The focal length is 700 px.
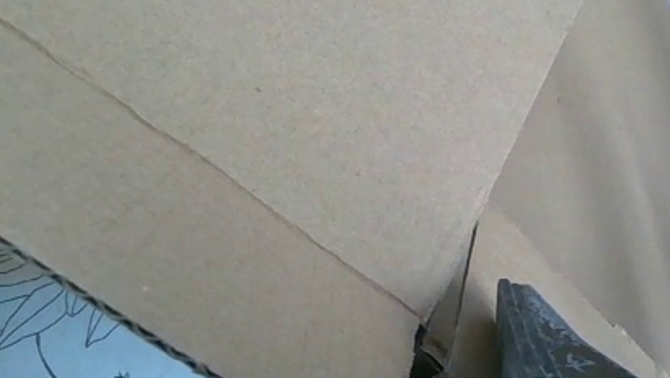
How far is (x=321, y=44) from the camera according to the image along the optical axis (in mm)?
115

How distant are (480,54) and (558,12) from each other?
28 mm

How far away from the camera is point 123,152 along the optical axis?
94mm

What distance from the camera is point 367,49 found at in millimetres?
120

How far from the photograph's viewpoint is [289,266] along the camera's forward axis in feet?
0.331

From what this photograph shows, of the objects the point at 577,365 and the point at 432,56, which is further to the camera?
the point at 432,56

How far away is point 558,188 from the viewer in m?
0.243

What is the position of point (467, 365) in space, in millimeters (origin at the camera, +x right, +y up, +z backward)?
(25, -33, -128)

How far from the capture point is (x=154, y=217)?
93 millimetres

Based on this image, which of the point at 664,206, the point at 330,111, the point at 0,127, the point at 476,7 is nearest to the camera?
the point at 0,127

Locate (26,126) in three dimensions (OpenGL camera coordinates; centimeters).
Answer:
(-3.5, 0.7, -8.9)

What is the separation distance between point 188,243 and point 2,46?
3.1cm

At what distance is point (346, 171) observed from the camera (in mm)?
111

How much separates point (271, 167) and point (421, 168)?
0.028 metres

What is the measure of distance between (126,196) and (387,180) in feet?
0.135

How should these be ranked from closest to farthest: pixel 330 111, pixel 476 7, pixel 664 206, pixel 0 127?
pixel 0 127, pixel 330 111, pixel 476 7, pixel 664 206

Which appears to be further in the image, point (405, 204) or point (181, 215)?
point (405, 204)

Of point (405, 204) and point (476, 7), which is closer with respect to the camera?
point (405, 204)

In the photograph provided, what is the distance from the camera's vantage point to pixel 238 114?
0.104 metres

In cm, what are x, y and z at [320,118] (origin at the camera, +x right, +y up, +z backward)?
(-0.2, 1.1, -11.1)

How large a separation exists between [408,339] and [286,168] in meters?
0.033

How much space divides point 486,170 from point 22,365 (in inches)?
4.05

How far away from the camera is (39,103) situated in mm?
91
